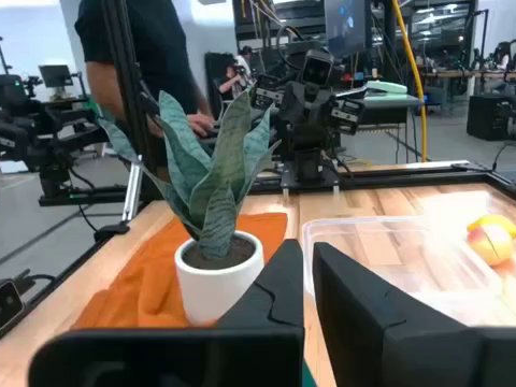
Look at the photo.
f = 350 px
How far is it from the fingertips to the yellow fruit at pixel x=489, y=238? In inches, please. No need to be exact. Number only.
16
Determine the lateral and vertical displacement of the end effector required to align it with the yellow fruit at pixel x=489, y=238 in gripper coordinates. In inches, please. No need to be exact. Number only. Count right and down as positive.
10, 6
